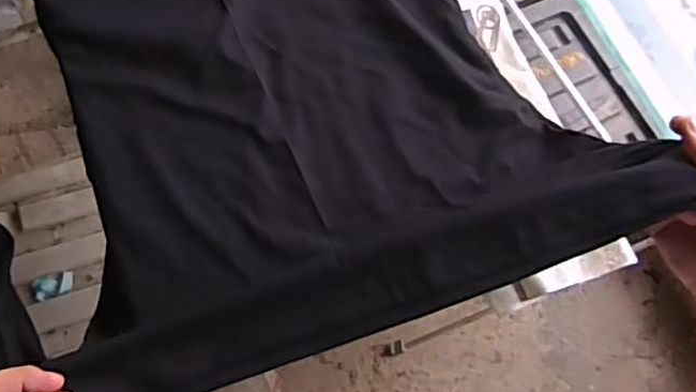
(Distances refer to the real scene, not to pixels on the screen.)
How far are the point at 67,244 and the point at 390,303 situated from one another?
2.448ft

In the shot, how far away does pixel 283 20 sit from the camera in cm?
69.7

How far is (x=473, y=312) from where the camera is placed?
1528 mm

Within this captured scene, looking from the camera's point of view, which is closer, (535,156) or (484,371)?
(535,156)

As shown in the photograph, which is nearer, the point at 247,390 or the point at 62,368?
the point at 62,368

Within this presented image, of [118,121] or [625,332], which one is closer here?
[118,121]

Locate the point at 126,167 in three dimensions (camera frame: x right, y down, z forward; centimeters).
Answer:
(-22.1, -2.9, 63.3)

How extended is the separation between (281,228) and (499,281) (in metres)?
0.225

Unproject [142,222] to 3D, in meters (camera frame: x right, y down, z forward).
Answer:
(-0.198, 0.025, 0.617)

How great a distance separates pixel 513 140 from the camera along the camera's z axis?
67.4 centimetres

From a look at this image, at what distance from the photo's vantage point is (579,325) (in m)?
1.606

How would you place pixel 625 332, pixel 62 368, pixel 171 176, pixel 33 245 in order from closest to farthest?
pixel 62 368 → pixel 171 176 → pixel 33 245 → pixel 625 332

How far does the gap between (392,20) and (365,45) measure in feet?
0.135

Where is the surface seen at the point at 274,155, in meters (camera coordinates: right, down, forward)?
(-0.074, -0.041, 0.649)

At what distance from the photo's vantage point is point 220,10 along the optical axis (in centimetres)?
69.4

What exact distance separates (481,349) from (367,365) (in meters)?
0.265

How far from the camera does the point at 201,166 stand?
2.093ft

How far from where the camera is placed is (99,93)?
2.138 feet

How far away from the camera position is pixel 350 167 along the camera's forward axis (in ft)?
2.144

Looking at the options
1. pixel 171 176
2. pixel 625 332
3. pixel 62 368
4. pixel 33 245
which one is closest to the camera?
pixel 62 368

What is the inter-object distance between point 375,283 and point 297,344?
74 millimetres

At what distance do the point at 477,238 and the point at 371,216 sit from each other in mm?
167

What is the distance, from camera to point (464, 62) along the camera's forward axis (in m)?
0.692
